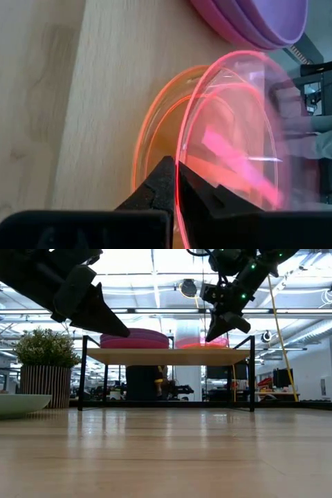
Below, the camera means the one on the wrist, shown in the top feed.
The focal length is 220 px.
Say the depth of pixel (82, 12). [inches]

10.4 inches.

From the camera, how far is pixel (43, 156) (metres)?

0.222 metres.

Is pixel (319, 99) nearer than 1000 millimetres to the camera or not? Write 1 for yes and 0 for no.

0

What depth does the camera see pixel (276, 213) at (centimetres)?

3.7 centimetres.

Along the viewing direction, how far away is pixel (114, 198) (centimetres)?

27.2 centimetres.

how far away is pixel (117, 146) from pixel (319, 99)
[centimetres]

289.2 centimetres.

